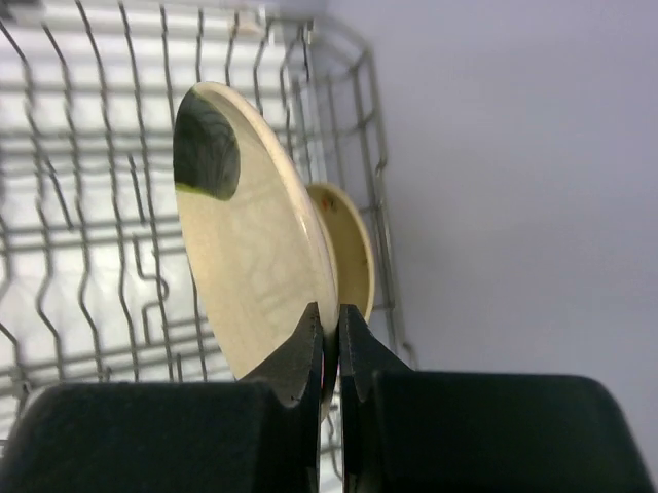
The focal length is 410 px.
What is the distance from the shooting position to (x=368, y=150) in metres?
0.395

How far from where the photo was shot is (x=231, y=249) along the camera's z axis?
216 mm

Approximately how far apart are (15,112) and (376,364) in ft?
1.351

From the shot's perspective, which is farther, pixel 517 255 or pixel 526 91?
pixel 517 255

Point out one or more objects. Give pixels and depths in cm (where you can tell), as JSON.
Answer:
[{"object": "rack wires", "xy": [92, 204]}, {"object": "plate", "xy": [257, 247], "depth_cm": 20.0}]

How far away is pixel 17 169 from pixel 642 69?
443 mm

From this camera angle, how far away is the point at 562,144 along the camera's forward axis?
21.7 centimetres

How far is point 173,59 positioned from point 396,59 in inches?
8.77

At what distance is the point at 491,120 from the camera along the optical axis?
25.9 centimetres

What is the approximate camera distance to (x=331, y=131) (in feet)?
1.395

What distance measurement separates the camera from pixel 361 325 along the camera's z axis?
0.117 m

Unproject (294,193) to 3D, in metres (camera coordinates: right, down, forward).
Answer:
(-0.012, -0.016, 0.119)

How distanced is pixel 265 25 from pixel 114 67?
6.29 inches

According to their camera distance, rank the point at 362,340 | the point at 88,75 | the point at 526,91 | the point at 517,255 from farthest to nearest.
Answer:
the point at 88,75 > the point at 517,255 > the point at 526,91 > the point at 362,340

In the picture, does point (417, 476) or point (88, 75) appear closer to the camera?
point (417, 476)

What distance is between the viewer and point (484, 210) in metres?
0.274

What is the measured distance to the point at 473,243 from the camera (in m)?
0.288

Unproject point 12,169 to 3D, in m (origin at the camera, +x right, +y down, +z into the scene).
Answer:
(-0.276, -0.068, 0.344)
